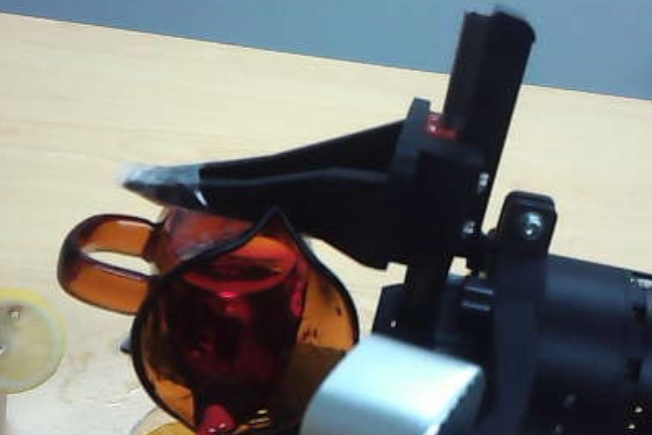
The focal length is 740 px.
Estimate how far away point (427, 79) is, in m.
0.831
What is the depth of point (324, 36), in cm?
197.9
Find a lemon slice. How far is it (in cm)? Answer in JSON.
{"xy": [18, 322], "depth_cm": 37.1}
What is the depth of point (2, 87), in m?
0.653
